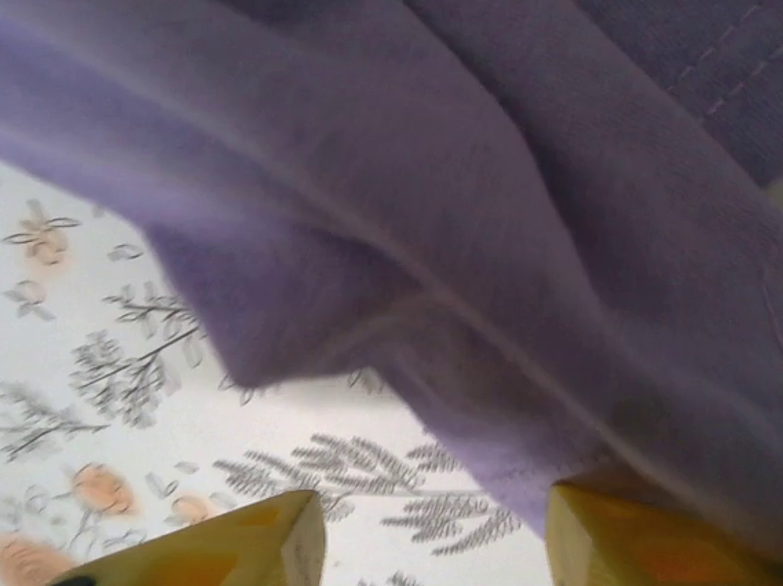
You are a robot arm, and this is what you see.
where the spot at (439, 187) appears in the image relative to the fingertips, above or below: above
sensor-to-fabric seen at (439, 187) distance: 3.0 inches
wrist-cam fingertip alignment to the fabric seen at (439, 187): right: 0.0 inches / up: 2.2 inches
